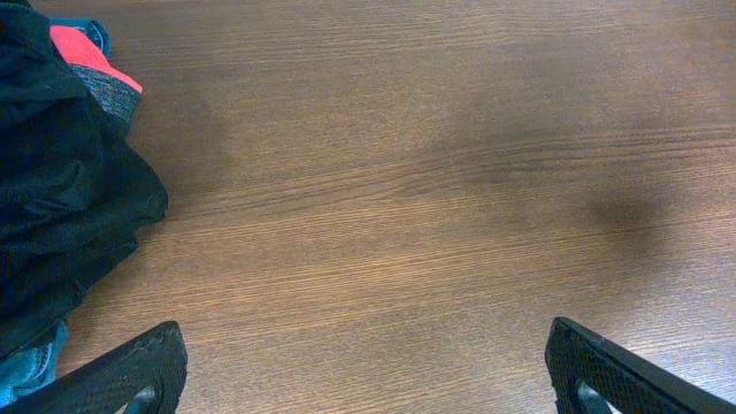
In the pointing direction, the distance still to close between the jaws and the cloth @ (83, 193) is 0.142 m.
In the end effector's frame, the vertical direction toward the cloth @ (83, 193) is down.
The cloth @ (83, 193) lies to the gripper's left.
